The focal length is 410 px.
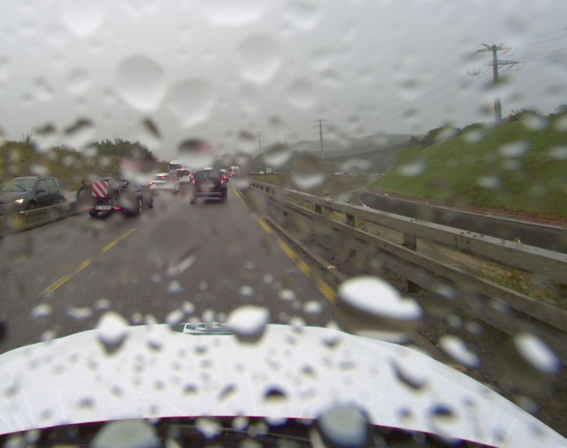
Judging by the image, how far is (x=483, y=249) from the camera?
3.72 m

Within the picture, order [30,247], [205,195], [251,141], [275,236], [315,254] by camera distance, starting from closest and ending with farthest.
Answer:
[315,254], [275,236], [30,247], [205,195], [251,141]

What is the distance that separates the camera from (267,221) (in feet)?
39.5

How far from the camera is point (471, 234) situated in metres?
3.96

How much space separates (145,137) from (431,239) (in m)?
9.99

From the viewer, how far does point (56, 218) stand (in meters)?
11.4

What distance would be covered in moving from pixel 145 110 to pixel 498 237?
10.9 meters

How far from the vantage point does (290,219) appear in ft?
39.1

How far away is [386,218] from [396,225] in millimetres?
285

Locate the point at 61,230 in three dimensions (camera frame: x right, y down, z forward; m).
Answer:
(-6.70, 0.26, 11.32)

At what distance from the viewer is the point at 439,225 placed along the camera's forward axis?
442cm

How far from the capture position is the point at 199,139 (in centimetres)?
1802

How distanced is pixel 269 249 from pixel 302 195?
2.51 m

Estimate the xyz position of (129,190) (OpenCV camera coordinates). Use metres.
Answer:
(-4.89, -0.99, 12.13)

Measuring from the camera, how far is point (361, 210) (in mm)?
6268

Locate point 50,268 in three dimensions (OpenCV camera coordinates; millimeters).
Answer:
(-6938, 1361, 11216)

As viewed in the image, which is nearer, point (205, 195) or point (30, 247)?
point (30, 247)

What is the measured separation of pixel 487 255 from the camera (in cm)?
373

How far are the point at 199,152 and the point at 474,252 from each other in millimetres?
15511

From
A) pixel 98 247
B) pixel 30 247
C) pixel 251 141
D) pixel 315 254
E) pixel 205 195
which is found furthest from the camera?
pixel 251 141

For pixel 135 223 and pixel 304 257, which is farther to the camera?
pixel 135 223

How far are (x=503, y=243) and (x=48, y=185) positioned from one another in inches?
454

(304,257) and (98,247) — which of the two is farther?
(98,247)
